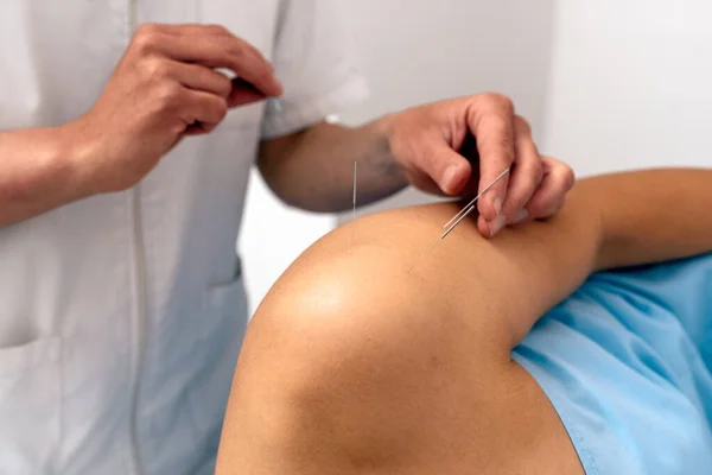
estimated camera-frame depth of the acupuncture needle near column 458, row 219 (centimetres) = 60.0
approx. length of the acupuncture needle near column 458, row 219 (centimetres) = 8.0
